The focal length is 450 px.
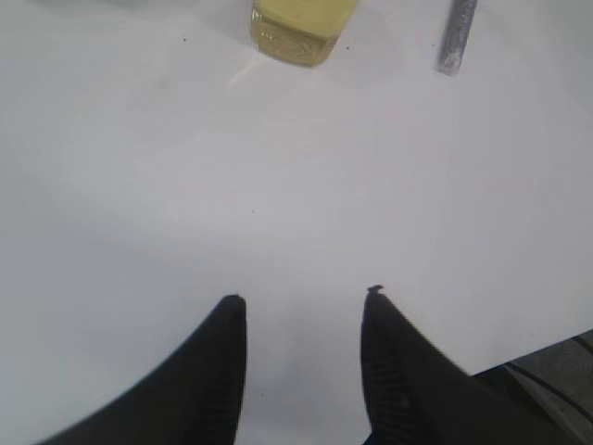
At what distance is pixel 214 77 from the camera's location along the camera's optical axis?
0.318 metres

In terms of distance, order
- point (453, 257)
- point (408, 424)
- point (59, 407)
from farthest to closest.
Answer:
point (453, 257) > point (59, 407) > point (408, 424)

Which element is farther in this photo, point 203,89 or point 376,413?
point 203,89

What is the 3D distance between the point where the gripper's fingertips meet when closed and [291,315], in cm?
20.0

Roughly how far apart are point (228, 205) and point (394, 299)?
0.446ft

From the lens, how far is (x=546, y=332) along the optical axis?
0.345 m

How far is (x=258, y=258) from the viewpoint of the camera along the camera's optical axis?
0.315 meters

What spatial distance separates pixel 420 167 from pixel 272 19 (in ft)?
0.482

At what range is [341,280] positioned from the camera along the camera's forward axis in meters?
0.322

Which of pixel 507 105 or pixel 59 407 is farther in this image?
pixel 507 105

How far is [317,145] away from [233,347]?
0.792ft

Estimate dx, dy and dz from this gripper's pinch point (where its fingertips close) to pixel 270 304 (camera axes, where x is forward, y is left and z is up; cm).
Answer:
(19.3, 2.1, -3.5)

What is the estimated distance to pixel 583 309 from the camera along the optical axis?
1.152 feet

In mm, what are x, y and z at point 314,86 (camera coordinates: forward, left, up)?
(329, -13, 87)

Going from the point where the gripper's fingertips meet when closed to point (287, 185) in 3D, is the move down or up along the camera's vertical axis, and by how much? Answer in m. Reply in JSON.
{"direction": "up", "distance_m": 0.047}

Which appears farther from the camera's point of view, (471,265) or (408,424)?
(471,265)

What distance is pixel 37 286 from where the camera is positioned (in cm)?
29.2

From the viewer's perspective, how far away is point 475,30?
351 millimetres

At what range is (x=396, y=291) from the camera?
328mm

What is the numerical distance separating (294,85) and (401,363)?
0.884 ft

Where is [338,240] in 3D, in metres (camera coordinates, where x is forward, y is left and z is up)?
(0.324, -0.030, -0.023)

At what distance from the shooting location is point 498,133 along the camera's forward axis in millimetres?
349

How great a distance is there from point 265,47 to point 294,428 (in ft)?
0.857

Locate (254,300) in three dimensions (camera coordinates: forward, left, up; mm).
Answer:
(312, 29, -64)

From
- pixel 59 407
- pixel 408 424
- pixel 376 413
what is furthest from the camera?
pixel 59 407

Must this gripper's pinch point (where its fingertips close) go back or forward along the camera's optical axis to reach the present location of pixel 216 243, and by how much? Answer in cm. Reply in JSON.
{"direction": "forward", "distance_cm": 19.0}

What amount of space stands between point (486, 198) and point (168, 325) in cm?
24.6
